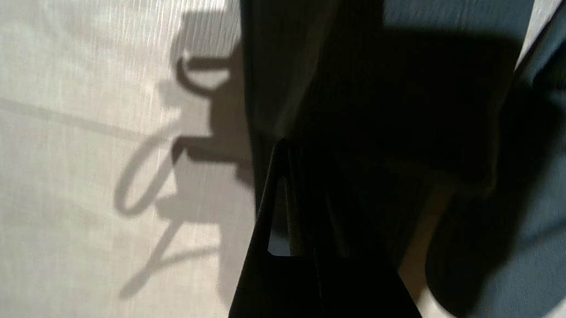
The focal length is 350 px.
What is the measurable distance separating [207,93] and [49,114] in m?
0.077

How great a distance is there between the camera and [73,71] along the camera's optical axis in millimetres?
152

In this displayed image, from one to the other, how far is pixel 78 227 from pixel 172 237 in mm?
54

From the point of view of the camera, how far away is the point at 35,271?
8.36 inches

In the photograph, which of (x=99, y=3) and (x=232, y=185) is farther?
(x=232, y=185)

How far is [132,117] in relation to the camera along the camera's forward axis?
0.531 feet

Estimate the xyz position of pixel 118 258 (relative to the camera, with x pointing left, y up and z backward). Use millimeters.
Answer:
(98, -59, -204)

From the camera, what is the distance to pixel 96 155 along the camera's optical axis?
17.2 cm

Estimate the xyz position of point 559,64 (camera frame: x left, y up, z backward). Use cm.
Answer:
(-11.5, 4.0, -14.9)

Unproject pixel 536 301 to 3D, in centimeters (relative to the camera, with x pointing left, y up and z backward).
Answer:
(-14.7, -8.3, -20.5)

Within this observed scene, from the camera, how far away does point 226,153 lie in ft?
0.555

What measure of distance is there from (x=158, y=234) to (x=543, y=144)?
7.86 inches

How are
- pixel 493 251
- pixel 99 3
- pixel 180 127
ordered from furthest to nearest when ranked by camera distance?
pixel 493 251, pixel 180 127, pixel 99 3

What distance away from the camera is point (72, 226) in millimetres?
194

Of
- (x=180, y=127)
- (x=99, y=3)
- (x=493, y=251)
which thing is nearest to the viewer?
(x=99, y=3)

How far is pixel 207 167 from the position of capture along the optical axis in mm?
173

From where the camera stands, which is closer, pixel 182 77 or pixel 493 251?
pixel 182 77

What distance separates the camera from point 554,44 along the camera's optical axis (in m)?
0.146

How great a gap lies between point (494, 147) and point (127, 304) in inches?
9.09

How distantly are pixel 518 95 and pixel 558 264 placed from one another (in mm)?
103

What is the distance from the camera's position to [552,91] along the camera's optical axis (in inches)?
6.09

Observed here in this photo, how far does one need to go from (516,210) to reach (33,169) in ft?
0.824
